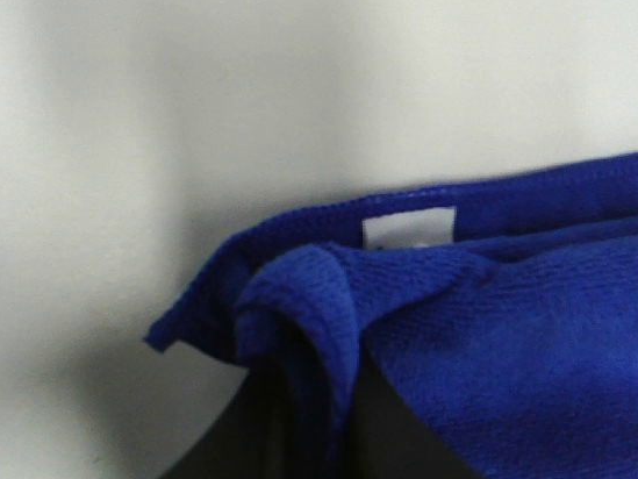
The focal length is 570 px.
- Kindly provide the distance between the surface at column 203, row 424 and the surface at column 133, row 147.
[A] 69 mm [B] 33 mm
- A
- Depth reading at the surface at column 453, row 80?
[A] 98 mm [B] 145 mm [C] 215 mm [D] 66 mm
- B
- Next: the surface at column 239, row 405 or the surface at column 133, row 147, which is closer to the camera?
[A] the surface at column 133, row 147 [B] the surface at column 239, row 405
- B
